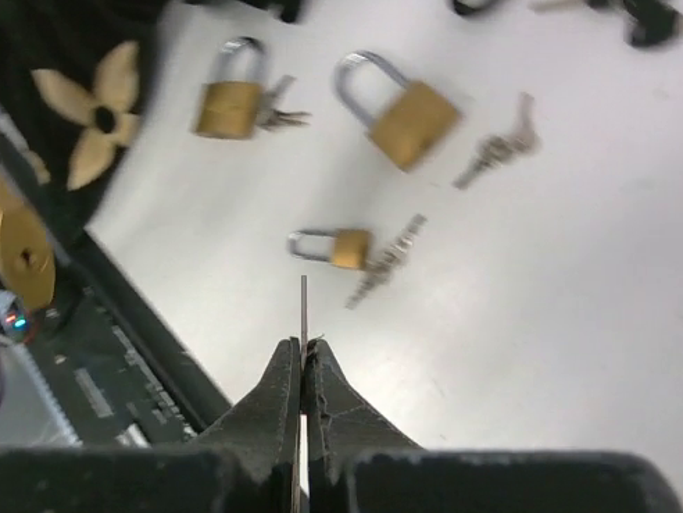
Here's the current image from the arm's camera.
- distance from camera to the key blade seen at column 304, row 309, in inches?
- ~17.2 inches.
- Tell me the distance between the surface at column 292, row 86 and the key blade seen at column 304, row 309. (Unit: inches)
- ~8.0 inches.
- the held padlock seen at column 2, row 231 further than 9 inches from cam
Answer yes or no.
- No.
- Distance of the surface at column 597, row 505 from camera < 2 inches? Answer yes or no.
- Yes.
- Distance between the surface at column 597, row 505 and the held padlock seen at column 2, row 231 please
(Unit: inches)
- ~7.8 inches.
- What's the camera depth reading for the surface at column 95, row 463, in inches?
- ~1.3 inches.
